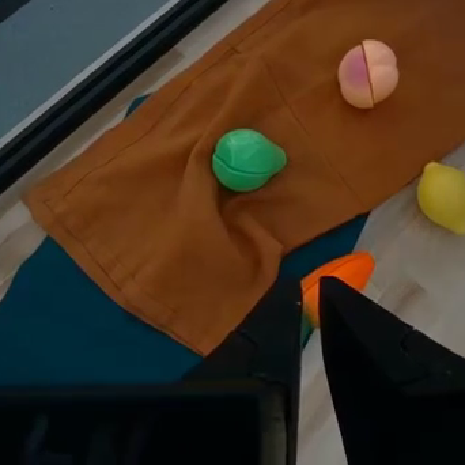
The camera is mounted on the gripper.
Would turning the camera right reduce the error in centring the orange cloth at (309, 118)? -> yes
Measuring sideways from the carrot, which edge of the frame, right or left, could a ruler reach only in the longest distance? -> left
From the camera's view, which way would the carrot have to be slid to move it away from the gripper, left or right? -> right
With pixel x increasing to the right, is the orange cloth at (309, 118)'s x-coordinate minus the image centre's x negative or positive? -> positive
